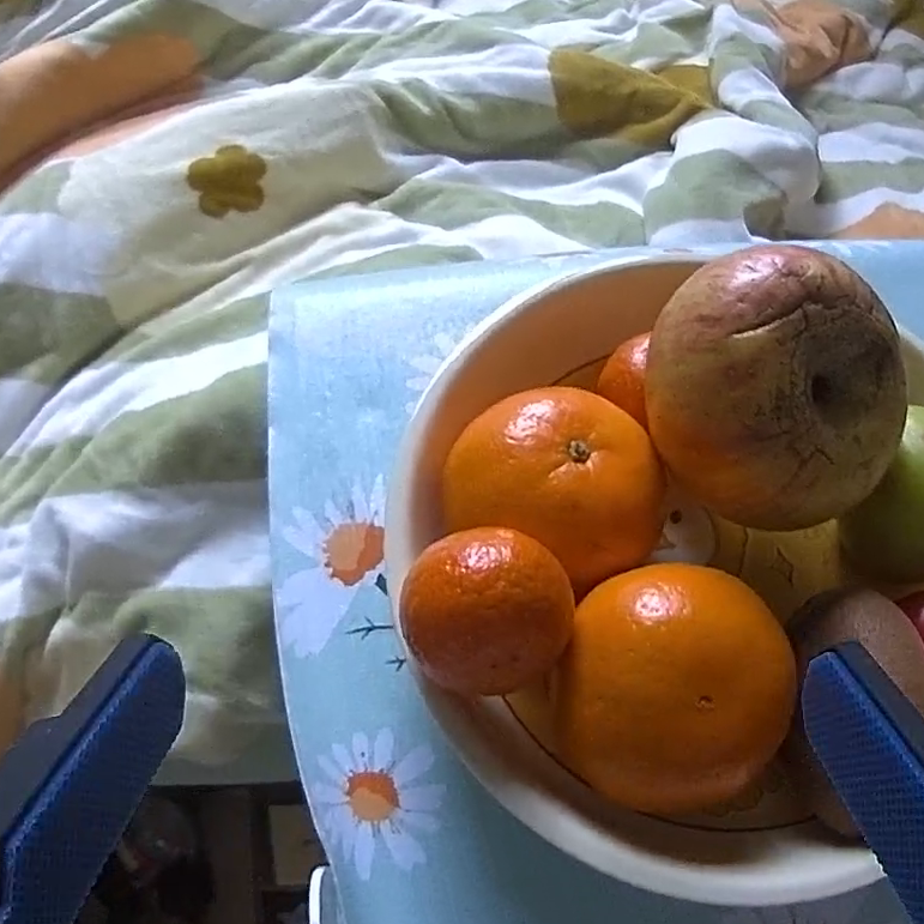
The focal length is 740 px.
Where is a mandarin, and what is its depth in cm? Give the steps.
Position in the image: (488, 595)
Endpoints: (406, 643), (568, 579)
Apparent size = sqrt((568 - 406)^2 + (643 - 579)^2) = 174 px
Real size: about 3.7 cm
Depth = focal length * real size / apparent size = 740 * 3.7 / 174 = 15.7 cm
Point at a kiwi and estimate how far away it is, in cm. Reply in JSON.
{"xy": [879, 626], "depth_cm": 15.8}
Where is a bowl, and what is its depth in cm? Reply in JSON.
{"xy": [456, 370], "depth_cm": 21.2}
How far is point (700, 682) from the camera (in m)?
0.142
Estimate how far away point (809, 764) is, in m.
0.155
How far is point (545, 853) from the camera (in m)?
0.171
